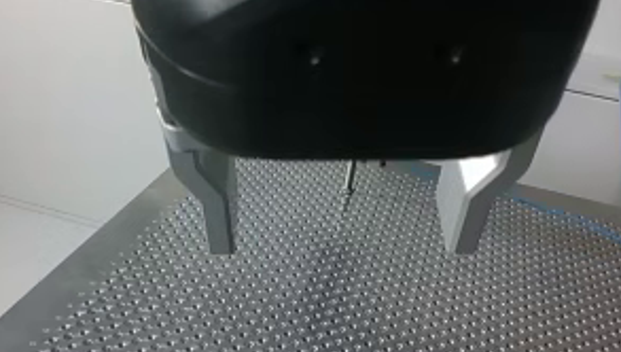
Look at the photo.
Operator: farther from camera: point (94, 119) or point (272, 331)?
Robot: Point (94, 119)
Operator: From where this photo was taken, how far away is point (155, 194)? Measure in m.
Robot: 0.8 meters
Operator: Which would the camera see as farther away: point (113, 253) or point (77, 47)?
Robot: Point (77, 47)
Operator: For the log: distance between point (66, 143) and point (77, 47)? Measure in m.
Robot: 0.3 meters
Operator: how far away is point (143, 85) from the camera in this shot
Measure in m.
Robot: 1.7 meters
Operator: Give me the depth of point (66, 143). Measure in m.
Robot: 1.8 meters
